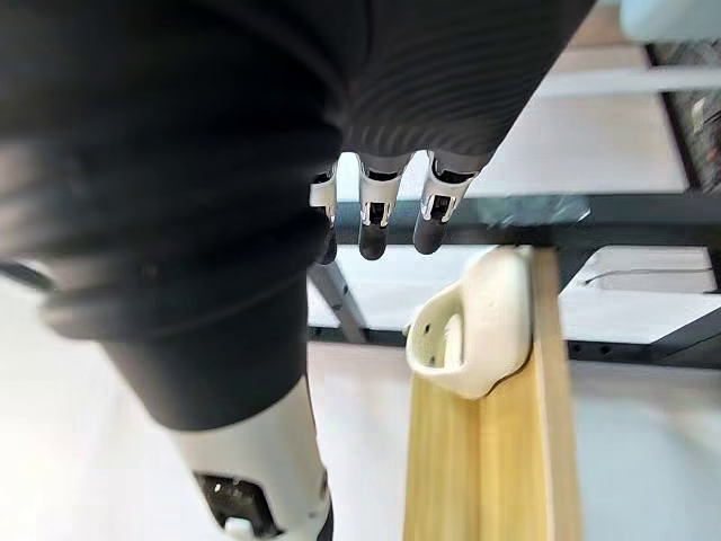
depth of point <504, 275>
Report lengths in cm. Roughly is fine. 22 centimetres
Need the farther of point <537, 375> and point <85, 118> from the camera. Point <537, 375>
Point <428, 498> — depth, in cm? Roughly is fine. 36 centimetres
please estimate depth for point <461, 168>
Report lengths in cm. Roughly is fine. 11 centimetres
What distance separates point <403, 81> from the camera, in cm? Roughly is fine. 6 centimetres
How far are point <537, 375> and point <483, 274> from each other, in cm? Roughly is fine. 7 centimetres
